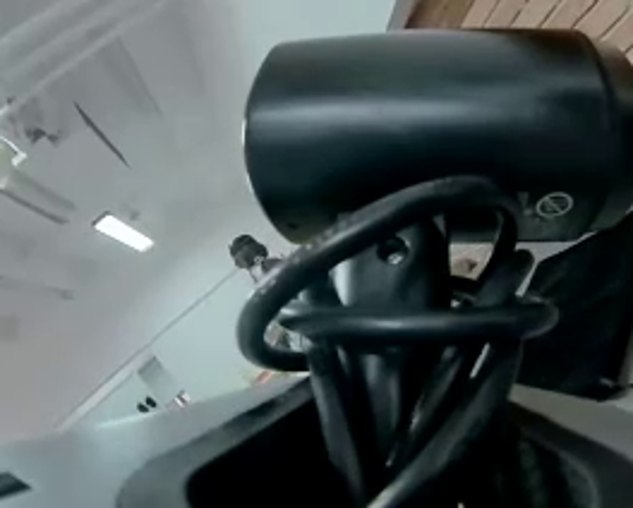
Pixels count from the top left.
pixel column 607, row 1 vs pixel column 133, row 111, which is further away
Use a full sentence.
Comparing how far pixel column 607, row 1 and pixel column 133, row 111 are from the camera, the farther is pixel column 133, row 111.
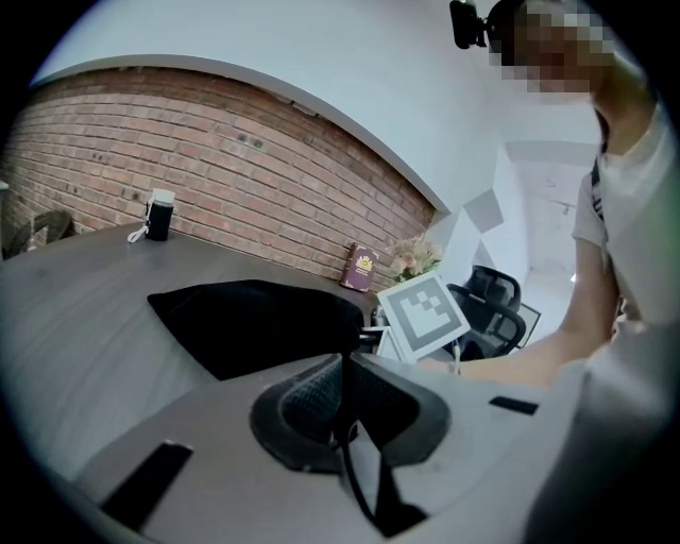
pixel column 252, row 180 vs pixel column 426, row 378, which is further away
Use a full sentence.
Comparing how far pixel column 252, row 180 and pixel column 426, row 378 are from the camera, the farther is pixel column 252, row 180.
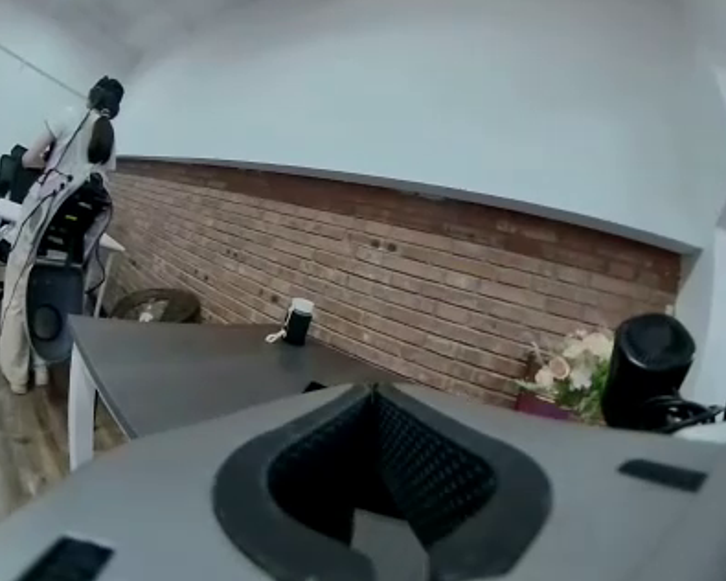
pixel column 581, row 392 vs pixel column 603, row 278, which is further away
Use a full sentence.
Comparing how far pixel column 581, row 392 and pixel column 603, row 278 are from the camera, the farther is pixel column 603, row 278.
